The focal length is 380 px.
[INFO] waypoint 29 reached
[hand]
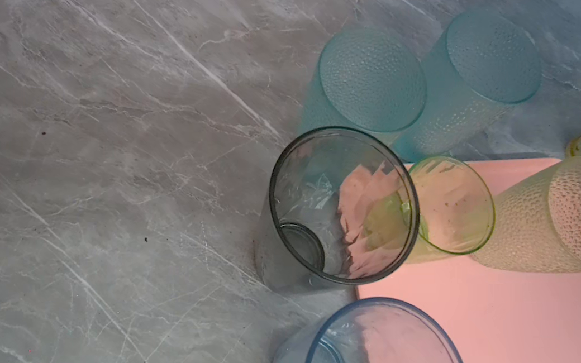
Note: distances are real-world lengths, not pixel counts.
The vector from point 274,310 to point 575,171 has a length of 248 millimetres.
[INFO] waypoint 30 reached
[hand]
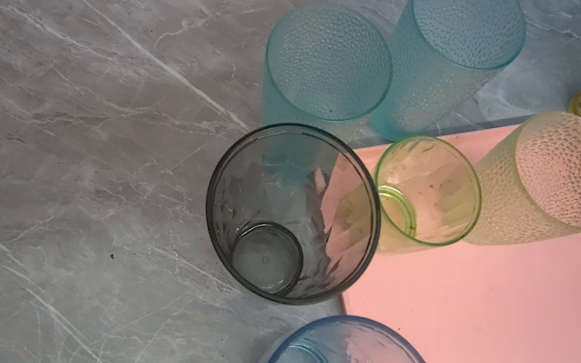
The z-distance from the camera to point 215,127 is 337 millimetres.
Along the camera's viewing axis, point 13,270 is 268 millimetres out.
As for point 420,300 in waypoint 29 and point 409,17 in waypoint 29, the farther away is point 409,17 in waypoint 29.
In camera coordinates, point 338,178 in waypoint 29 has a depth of 263 millimetres.
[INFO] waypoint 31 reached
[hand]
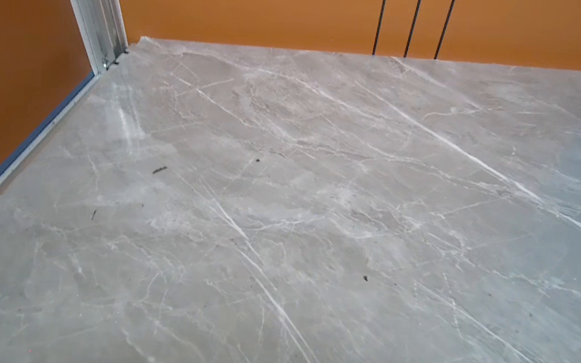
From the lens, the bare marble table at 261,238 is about 244 millimetres away.
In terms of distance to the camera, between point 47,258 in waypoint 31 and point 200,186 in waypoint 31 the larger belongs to point 200,186 in waypoint 31.
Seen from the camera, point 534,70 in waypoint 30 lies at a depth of 421 millimetres.
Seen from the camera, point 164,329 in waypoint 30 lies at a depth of 272 millimetres.
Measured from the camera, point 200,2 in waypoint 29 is 407 millimetres away.
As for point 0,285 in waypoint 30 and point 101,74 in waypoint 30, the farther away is point 101,74 in waypoint 30.
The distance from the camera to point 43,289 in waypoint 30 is 267 millimetres.
